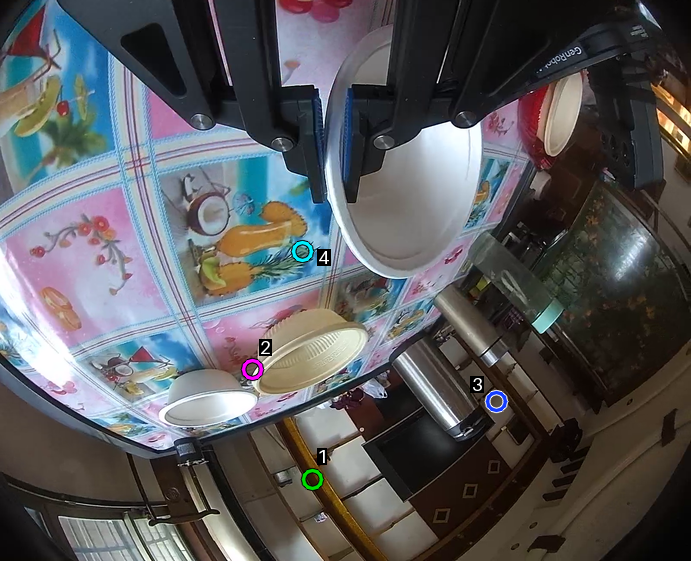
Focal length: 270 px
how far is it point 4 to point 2 19.9 centimetres
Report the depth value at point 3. 229.9 centimetres
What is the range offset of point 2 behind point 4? 9.7 centimetres
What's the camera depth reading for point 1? 163.2 centimetres
